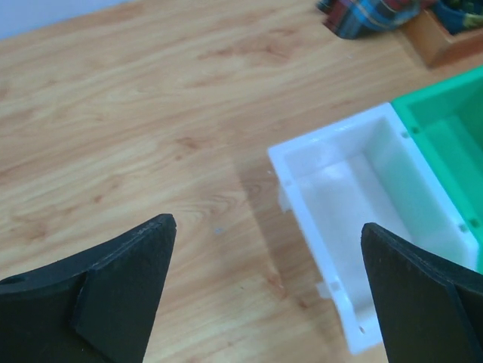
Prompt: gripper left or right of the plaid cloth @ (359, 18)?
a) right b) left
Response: b) left

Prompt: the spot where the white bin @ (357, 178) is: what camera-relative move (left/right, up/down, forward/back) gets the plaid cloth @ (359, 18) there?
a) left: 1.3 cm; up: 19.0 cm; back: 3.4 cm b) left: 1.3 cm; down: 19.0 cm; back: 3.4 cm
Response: b) left: 1.3 cm; down: 19.0 cm; back: 3.4 cm

